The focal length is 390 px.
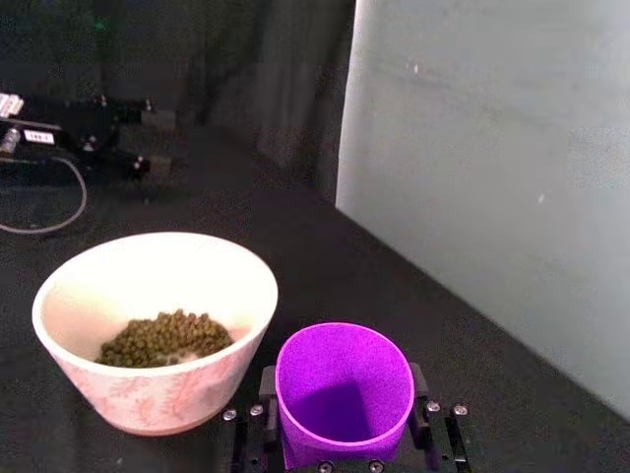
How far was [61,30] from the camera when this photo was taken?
0.668m

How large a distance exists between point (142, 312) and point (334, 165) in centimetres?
64.7

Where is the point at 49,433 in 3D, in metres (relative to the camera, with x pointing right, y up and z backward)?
(-0.153, -0.113, -0.222)

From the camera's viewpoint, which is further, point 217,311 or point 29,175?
point 29,175

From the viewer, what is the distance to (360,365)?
161mm

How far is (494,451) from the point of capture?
254mm

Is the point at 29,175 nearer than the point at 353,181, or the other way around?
the point at 29,175

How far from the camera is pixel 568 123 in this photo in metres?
0.553

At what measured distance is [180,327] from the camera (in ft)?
0.928

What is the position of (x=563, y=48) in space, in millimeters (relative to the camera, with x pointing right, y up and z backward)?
(352, 266, -543)

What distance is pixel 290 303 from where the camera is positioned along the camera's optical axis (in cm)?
36.3

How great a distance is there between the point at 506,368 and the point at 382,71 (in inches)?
27.27

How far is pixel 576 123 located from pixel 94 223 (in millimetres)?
642

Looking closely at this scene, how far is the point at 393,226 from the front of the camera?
88.8 centimetres

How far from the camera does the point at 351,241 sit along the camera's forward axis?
0.470 meters

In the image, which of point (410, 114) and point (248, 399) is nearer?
point (248, 399)

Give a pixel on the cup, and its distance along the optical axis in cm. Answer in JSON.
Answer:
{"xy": [342, 387], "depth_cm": 16.5}

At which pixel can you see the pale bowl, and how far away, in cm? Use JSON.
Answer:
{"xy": [60, 295], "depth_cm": 22.3}

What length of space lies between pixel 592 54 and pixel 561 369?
47.4 centimetres
